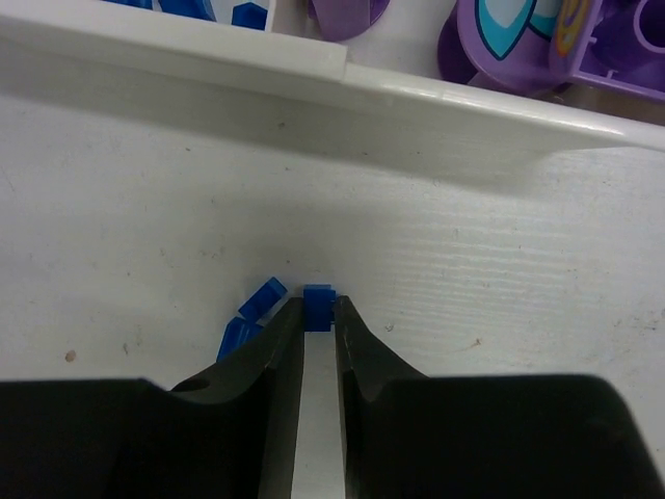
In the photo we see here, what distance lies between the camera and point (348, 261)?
15.0 centimetres

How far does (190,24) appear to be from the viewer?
0.269 feet

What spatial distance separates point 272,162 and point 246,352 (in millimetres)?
78

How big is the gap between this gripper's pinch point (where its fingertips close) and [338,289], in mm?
9

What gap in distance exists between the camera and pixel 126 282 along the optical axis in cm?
15.9

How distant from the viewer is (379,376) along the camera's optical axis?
7.8 cm

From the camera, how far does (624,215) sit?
14.0 centimetres

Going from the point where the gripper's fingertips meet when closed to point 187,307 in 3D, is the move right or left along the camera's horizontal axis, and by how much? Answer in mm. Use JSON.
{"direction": "left", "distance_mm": 52}

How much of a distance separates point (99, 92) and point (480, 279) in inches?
6.09

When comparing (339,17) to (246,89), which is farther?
(246,89)

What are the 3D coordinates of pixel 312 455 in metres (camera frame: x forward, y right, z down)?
(0.163, -0.009, 0.081)

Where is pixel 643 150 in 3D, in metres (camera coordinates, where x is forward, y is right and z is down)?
(0.136, 0.104, -0.034)

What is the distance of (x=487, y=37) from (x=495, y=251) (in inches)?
2.78

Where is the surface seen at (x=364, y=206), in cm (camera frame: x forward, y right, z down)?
(14.7, 1.1, -1.6)

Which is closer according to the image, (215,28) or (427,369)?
(215,28)

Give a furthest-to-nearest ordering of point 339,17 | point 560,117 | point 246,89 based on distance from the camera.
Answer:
point 246,89 > point 339,17 > point 560,117

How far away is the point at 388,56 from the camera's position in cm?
13.6

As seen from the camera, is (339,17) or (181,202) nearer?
(339,17)

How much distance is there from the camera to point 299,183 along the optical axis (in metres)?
0.15

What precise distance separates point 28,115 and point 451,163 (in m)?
0.16

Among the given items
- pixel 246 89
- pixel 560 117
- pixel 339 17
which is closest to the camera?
pixel 560 117

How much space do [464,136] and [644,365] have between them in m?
0.10

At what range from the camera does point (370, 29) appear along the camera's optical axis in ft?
0.44

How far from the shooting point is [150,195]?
0.502 feet

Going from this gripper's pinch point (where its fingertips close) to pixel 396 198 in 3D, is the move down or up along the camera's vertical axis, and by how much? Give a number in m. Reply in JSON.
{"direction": "up", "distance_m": 0.038}

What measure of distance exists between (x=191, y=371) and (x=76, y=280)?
5.8cm

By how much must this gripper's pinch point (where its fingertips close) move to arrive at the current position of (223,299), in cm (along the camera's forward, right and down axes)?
(0.7, -3.7, -0.1)
